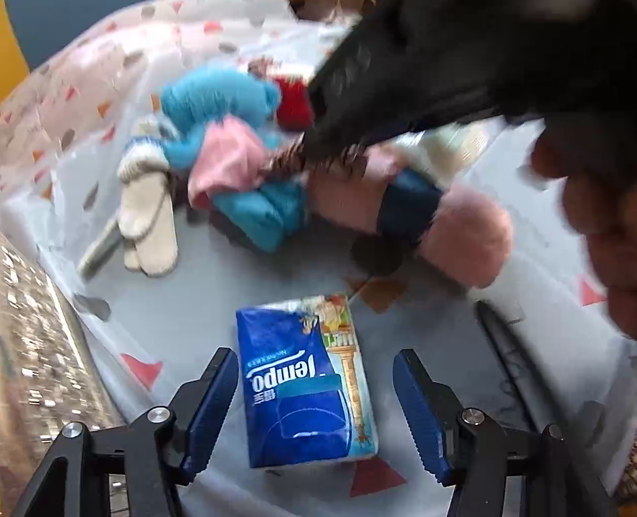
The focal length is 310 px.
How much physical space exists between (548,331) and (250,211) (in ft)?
0.64

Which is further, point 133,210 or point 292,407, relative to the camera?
point 133,210

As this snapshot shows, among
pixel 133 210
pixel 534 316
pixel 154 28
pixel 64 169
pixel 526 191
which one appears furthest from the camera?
pixel 154 28

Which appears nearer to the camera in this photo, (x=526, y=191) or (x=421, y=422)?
(x=421, y=422)

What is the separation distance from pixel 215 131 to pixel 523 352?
234 millimetres

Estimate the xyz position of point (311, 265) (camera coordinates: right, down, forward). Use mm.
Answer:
(-4, 4, 183)

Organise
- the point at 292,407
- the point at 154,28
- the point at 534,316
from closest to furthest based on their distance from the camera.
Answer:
the point at 292,407 < the point at 534,316 < the point at 154,28

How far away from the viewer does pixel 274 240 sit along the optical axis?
18.2cm

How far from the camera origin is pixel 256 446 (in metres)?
0.10

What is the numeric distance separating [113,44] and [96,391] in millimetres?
494

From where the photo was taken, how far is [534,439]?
0.06 metres

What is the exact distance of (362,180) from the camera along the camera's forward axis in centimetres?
16.9

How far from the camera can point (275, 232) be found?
0.587 ft

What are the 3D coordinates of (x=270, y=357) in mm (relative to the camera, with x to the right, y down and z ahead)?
(-19, 40, 120)

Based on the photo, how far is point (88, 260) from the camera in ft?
0.58

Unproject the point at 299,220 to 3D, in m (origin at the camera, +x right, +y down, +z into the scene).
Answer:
(-0.011, -0.022, 0.182)

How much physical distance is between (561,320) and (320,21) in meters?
0.95

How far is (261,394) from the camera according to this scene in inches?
4.38

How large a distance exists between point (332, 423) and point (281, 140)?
21.4cm

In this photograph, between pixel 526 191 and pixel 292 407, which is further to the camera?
pixel 526 191

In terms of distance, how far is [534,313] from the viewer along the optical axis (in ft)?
0.52

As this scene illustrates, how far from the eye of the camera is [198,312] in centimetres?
16.9

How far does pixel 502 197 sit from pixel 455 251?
0.10m
